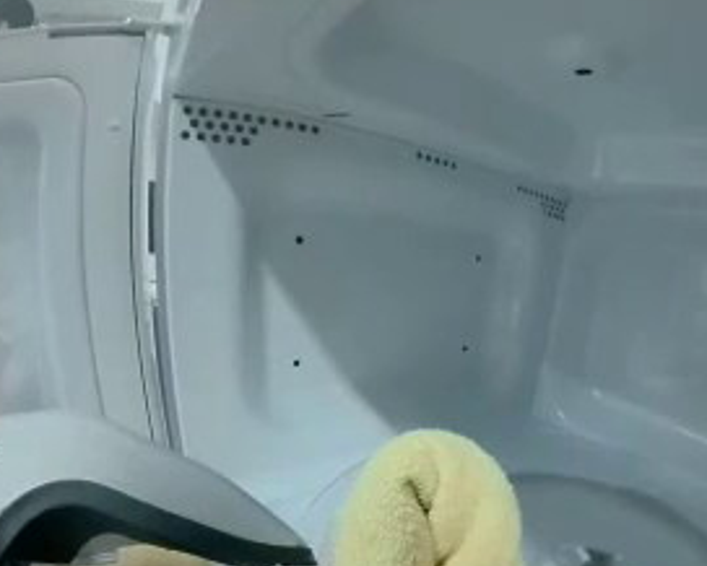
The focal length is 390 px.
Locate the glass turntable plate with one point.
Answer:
(700,541)

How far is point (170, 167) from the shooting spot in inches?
6.16

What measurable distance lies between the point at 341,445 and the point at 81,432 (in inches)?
5.90

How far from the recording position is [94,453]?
0.09 metres

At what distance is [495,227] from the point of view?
0.26 m

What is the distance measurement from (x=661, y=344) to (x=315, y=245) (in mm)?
231

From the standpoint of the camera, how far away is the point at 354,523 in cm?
7.7

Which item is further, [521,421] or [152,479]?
[521,421]

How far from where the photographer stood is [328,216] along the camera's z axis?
0.677 feet

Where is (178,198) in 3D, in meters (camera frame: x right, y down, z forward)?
(-0.070, -0.035, 0.159)

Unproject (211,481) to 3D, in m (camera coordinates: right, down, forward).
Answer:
(-0.044, 0.056, 0.104)

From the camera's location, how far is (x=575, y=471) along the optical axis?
0.19 meters

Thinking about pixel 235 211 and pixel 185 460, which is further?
pixel 235 211

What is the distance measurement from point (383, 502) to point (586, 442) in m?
0.23

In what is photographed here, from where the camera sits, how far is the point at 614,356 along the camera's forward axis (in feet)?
0.81

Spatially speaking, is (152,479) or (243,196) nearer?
(152,479)

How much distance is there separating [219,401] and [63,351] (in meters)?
0.07

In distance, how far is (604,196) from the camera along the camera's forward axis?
24.2cm
